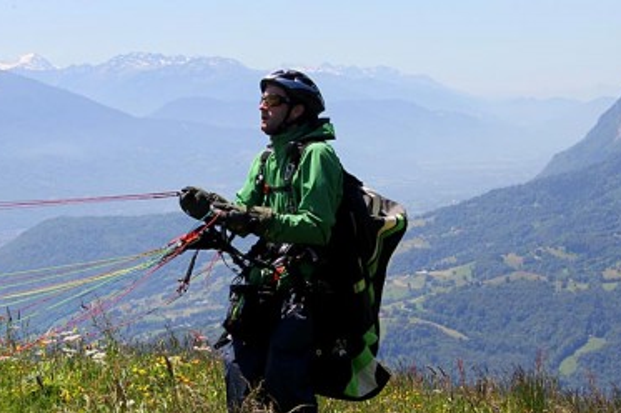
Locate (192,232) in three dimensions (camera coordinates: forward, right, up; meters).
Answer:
(5.07, -0.66, -0.14)

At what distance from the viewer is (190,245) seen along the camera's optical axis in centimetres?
521

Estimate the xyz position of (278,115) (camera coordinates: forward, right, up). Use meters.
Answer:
(5.53, -0.19, 0.55)

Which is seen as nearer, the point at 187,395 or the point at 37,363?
the point at 187,395

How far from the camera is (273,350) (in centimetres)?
505

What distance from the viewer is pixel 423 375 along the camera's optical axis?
10.7 metres

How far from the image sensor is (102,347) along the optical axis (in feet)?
25.0

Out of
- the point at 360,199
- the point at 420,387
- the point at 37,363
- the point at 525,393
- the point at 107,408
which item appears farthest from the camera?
the point at 420,387

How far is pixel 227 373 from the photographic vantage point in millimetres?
5357

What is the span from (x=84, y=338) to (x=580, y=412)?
205 inches

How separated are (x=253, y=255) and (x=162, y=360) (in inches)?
94.7

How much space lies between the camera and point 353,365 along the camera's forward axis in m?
5.30

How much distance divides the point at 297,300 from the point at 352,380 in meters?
0.59

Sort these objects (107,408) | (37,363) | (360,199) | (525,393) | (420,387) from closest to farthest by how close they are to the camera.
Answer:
(107,408) < (360,199) < (37,363) < (525,393) < (420,387)

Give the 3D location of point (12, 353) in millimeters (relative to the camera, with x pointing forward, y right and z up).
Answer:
(6158, -2061, -1021)

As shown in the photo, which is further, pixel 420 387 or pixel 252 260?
pixel 420 387

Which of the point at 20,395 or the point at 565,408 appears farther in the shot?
the point at 565,408

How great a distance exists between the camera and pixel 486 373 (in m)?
10.3

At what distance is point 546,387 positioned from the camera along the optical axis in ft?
31.1

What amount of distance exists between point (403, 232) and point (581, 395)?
662cm

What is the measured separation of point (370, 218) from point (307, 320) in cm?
68

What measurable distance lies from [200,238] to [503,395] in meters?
4.91

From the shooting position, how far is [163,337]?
10448 mm
